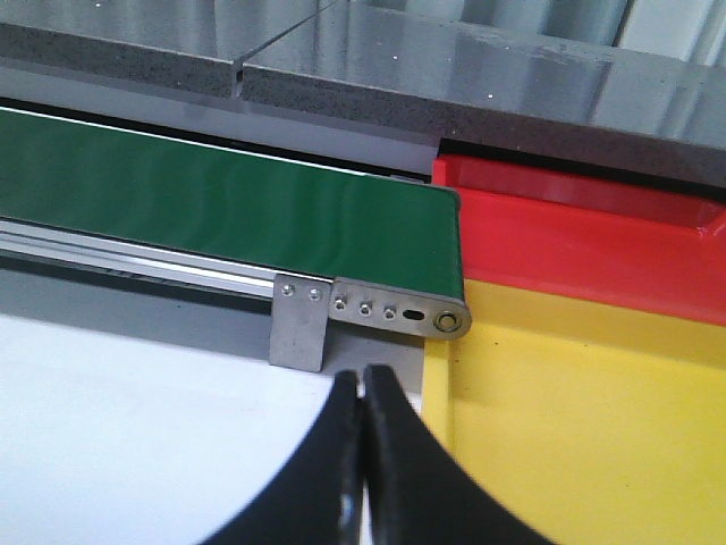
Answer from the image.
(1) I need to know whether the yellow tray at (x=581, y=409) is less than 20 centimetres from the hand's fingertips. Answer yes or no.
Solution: No.
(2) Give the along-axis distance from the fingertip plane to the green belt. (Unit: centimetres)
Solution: 23.4 centimetres.
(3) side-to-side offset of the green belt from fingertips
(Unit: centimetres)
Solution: 0.3 centimetres left.
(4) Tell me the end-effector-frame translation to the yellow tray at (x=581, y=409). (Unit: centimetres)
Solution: 13.5 centimetres right; 14.1 centimetres down; 20.0 centimetres forward.
